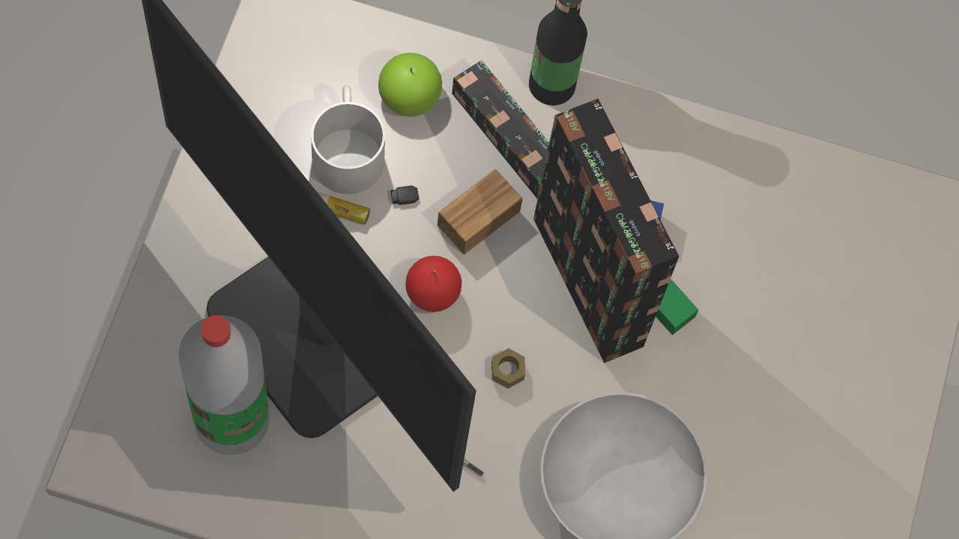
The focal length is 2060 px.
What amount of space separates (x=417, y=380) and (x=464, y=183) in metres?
0.495

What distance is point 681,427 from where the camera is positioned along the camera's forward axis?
2.401 meters

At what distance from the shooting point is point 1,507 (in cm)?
306.7

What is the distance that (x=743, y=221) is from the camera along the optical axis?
2551mm

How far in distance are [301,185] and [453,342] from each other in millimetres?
490

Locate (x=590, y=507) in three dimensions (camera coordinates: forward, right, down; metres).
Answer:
(2.399, 0.130, 0.278)

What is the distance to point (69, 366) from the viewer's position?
3.154 meters

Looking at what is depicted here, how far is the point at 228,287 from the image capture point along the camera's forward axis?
2.469m

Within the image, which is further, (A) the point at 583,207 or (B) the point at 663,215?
(B) the point at 663,215

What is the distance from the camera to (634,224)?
2.220 meters

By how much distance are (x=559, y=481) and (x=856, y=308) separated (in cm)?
43.7

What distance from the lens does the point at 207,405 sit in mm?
2236

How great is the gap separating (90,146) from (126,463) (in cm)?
101.9

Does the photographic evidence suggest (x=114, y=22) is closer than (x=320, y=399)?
No

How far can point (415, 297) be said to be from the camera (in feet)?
8.011

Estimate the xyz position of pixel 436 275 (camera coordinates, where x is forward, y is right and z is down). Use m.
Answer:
(2.433, -0.051, 0.008)

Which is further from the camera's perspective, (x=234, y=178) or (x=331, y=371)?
(x=331, y=371)
